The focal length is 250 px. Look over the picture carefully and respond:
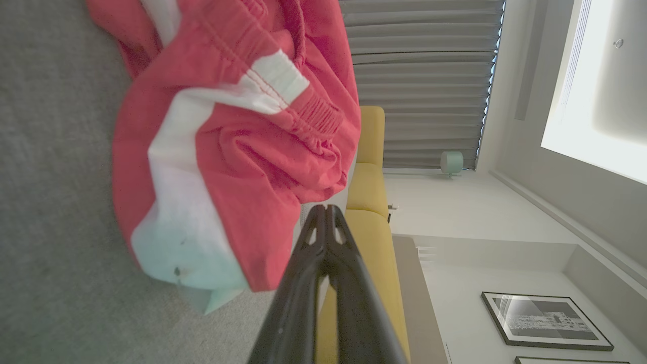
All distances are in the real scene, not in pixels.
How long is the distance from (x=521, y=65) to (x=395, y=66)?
155.9 cm

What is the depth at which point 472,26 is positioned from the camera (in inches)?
116.26

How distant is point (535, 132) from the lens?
8.941 feet

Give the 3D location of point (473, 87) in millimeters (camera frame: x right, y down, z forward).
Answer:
(1993, -1407, 3212)

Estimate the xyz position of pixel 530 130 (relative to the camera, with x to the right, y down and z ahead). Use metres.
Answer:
(2.428, -0.733, 2.803)

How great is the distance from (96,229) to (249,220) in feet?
0.23

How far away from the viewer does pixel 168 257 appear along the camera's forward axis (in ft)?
0.29

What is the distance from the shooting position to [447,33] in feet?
9.92

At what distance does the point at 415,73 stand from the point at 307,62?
11.934ft

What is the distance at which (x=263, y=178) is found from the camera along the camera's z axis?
11.2 centimetres

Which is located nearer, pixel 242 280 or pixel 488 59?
pixel 242 280

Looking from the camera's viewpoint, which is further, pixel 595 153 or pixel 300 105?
pixel 595 153

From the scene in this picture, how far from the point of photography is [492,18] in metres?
2.89

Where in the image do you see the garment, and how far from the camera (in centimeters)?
(227,141), 10.8 centimeters

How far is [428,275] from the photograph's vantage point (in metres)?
1.96

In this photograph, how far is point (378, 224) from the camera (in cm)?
163.0

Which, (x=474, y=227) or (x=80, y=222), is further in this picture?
(x=474, y=227)
